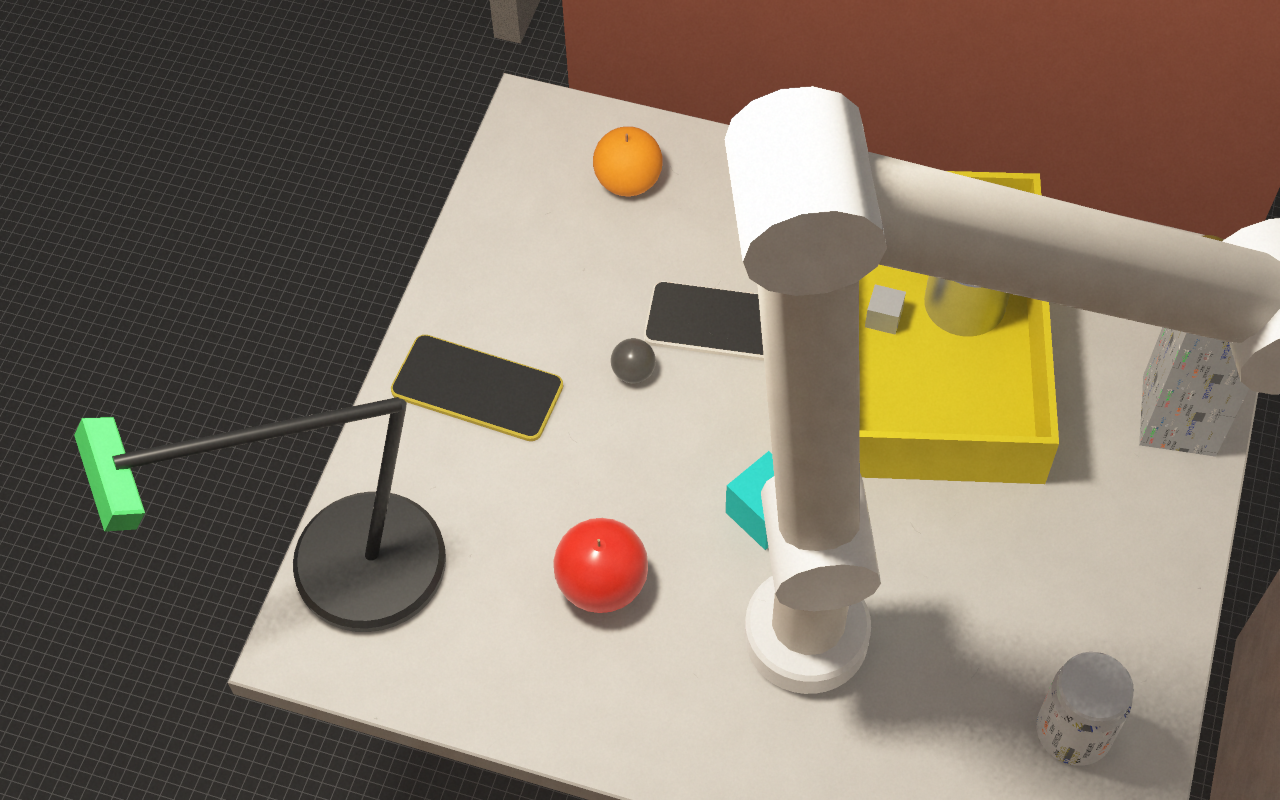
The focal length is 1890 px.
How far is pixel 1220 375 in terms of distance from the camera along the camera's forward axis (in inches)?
64.13

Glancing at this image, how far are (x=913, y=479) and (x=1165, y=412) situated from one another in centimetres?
23.2

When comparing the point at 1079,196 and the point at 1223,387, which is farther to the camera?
the point at 1079,196

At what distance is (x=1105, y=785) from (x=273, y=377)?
5.207 ft

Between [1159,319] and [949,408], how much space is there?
1.842ft

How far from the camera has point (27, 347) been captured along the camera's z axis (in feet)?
9.346

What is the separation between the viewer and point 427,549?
1688mm

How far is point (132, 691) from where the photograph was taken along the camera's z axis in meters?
2.558

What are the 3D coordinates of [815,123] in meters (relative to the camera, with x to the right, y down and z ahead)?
(0.100, -0.158, 1.075)

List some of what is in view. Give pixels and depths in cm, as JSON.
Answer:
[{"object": "cube", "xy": [885, 309], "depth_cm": 179.3}, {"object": "jar", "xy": [1085, 708], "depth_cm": 151.0}]

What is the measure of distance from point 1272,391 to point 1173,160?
2.857 feet

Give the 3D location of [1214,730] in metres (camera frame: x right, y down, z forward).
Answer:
(0.761, 0.438, 2.500)

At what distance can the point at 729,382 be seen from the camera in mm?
1793

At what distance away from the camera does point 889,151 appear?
2238mm

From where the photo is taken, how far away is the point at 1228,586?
2.608m

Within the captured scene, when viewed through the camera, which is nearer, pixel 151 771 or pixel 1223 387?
pixel 1223 387

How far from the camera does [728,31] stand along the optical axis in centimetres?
214.7

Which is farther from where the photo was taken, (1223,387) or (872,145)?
(872,145)
